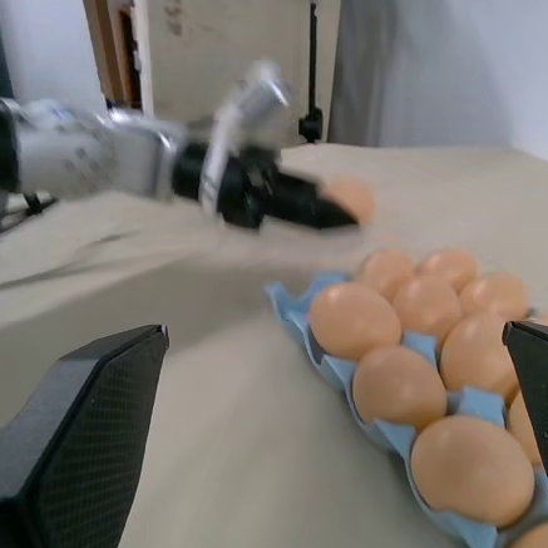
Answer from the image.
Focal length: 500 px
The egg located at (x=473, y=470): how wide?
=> approx. 46 millimeters
